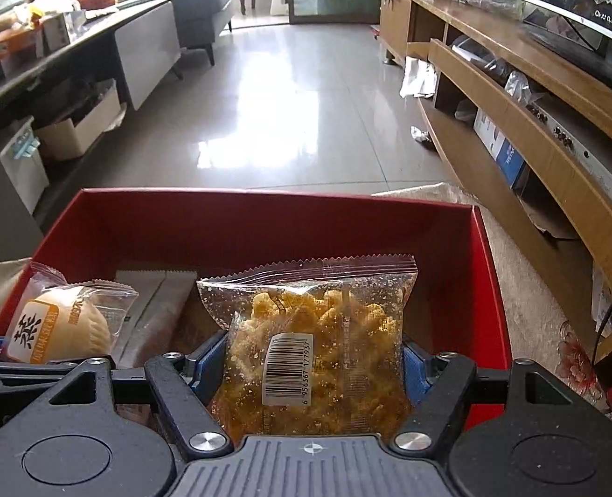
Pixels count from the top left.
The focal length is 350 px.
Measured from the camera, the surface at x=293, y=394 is 10.5 cm away.
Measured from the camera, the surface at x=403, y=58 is 103.3 cm away.
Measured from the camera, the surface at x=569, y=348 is 18.5 cm away.
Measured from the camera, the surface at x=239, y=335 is 12.1 cm away.
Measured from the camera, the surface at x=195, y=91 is 117.8 cm away.
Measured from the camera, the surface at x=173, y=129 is 97.1 cm away.
